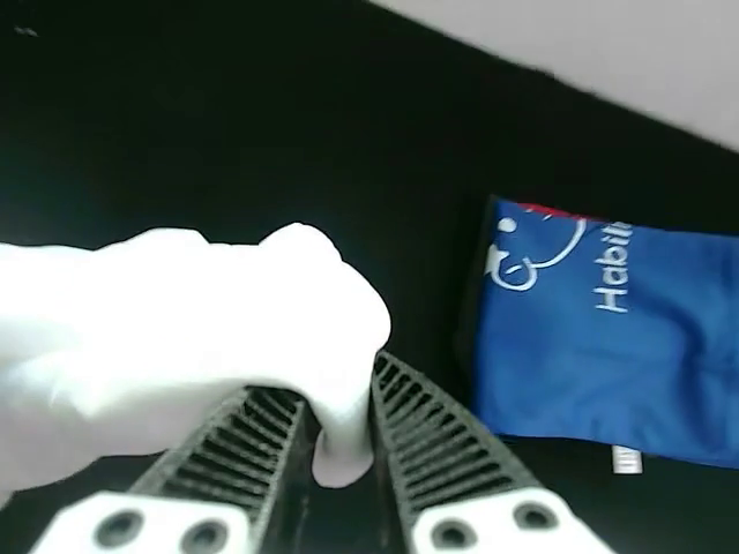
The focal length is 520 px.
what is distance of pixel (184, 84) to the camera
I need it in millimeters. Relative to the camera, pixel (184, 84) sits at a depth of 396 mm.
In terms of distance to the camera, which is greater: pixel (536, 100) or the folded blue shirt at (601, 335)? Between pixel (536, 100) and the folded blue shirt at (601, 335), the object deeper in the scene is pixel (536, 100).
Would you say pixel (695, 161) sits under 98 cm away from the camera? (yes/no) yes
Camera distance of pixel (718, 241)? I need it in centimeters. Pixel (718, 241) has a depth from the camera of 36.5 cm.
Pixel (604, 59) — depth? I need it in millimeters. From the lens, pixel (604, 59) is about 458 mm away.
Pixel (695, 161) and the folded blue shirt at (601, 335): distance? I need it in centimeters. Pixel (695, 161) and the folded blue shirt at (601, 335) sit about 23.8 cm from each other.
